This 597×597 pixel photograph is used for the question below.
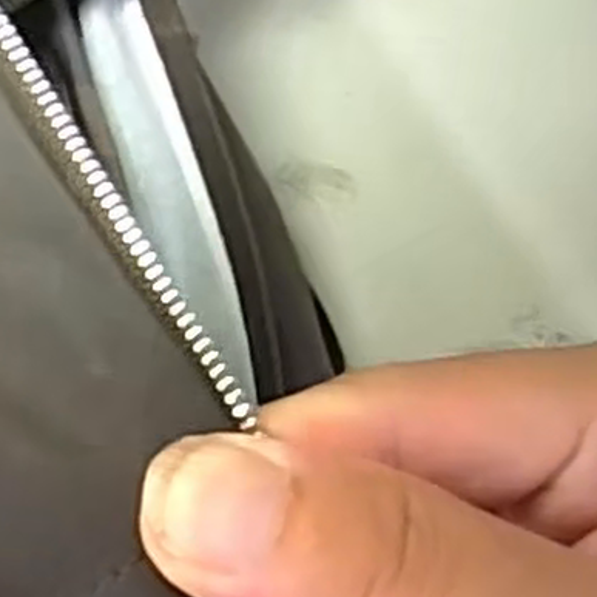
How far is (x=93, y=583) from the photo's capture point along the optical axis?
0.152 metres

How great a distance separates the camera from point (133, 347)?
159 mm

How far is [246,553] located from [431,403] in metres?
0.035

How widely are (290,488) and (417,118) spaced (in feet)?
0.619

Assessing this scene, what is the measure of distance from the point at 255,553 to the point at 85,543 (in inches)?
0.89

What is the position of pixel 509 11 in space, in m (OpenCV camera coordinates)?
(0.058, -0.079, 0.320)

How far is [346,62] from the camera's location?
0.321 m

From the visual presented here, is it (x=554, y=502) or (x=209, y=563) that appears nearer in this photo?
(x=209, y=563)

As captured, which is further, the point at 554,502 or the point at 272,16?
the point at 272,16

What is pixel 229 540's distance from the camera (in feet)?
0.482

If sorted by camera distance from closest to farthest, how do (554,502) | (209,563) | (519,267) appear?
(209,563) < (554,502) < (519,267)

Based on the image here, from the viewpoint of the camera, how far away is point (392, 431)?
16.2 centimetres

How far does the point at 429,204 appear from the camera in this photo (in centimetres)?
31.7

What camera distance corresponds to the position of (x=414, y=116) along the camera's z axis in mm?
320

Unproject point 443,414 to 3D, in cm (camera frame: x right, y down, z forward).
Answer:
(2.0, 1.6, 16.4)

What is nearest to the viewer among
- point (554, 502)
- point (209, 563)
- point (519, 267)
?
point (209, 563)

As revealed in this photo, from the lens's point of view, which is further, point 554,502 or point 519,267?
point 519,267

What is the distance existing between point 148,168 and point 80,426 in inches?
3.63

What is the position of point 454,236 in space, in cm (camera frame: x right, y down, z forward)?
(4.2, -1.6, 31.5)

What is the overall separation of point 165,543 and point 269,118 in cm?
18.9

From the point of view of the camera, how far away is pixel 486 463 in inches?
6.45

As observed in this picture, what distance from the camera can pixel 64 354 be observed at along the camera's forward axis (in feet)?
0.519

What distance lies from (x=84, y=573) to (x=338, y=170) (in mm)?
183
